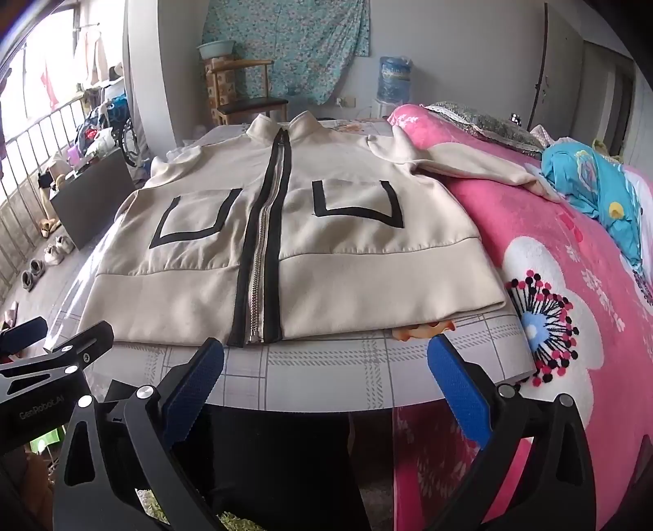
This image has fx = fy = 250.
Is distance camera to the spot at pixel (399, 122) smaller than 1000 millimeters? True or false?
true
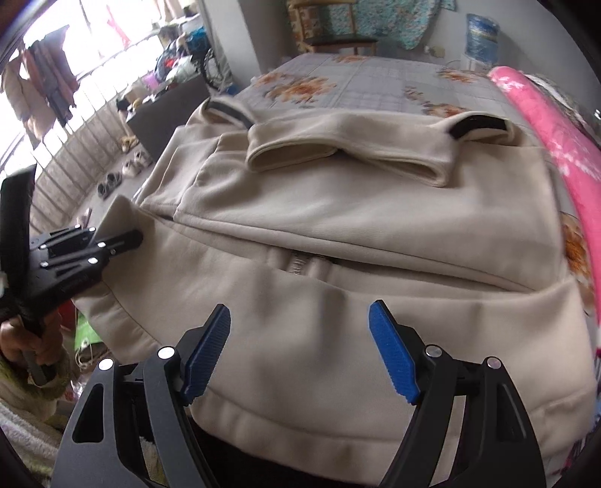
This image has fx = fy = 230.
Is distance camera to the spot at pixel (213, 84) smaller than 1000 millimeters? True or false?
false
